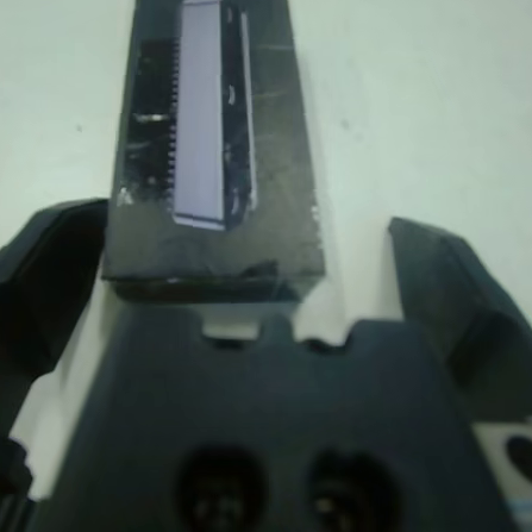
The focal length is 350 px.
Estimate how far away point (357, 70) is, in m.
0.14
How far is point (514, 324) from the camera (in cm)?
6.7
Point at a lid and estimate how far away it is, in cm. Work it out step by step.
Position in the image: (210, 139)
Endpoints: (119, 138), (308, 142)
Span in pixels = sqrt((308 - 119)^2 + (142 - 138)^2) = 189 px
True span ≈ 5.5 cm
Distance = focal length * true span / span in pixels = 350 * 5.5 / 189 = 10.2 cm
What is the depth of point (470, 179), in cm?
12.6
